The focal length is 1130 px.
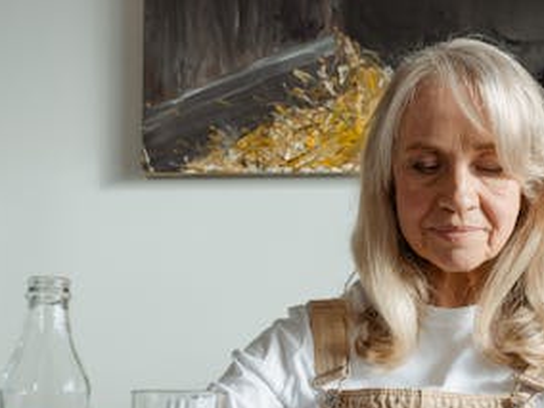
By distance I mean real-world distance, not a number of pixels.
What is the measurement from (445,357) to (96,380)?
1.26m

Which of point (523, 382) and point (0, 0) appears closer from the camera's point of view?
point (523, 382)

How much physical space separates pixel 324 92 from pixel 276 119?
13 centimetres

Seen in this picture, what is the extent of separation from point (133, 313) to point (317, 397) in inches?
42.9

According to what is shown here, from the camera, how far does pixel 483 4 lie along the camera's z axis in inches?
108

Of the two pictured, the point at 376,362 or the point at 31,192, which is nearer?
the point at 376,362

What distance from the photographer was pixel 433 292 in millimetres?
1932

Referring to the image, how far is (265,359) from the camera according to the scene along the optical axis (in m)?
1.89

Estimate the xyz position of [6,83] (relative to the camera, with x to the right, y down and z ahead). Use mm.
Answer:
(-664, -300, 3000)

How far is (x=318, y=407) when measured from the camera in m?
1.83

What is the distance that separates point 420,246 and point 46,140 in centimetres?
137

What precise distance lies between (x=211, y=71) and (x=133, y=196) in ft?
1.20

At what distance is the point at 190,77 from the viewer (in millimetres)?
2845

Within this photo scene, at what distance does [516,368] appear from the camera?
1.77 meters

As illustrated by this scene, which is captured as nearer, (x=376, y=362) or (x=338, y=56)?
(x=376, y=362)

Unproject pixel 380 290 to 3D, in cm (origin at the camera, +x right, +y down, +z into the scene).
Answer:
(18, 14, 187)

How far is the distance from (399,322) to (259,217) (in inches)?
40.7

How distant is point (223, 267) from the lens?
283 centimetres

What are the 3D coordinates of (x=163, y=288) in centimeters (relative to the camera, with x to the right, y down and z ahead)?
(-27, 21, 285)

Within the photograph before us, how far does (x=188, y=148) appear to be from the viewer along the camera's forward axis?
282 cm

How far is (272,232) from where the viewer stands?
281cm
